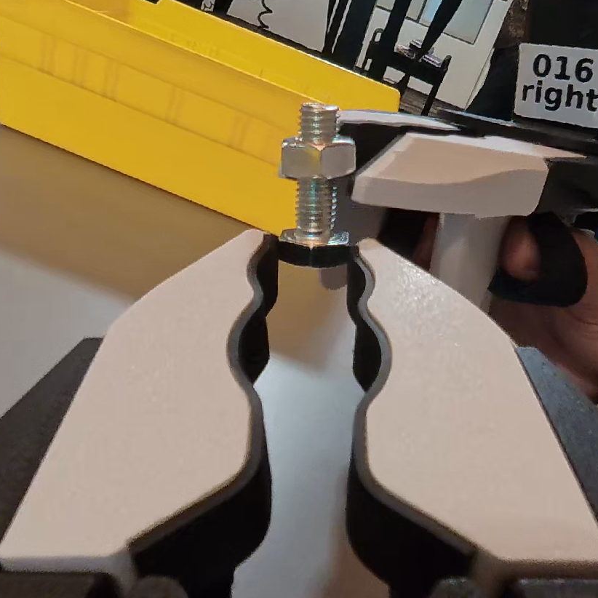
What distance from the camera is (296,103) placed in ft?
1.198

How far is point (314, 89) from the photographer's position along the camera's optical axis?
544 mm

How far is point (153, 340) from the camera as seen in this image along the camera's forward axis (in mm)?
96

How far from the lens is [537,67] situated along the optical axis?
0.231 meters

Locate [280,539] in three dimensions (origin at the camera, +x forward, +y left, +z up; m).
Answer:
(0.210, 0.006, -0.084)

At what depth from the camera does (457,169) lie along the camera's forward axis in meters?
0.140

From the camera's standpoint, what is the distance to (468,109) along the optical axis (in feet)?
6.358

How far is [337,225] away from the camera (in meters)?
0.190

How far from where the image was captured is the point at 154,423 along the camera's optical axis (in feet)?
0.265

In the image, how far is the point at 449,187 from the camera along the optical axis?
0.138 metres
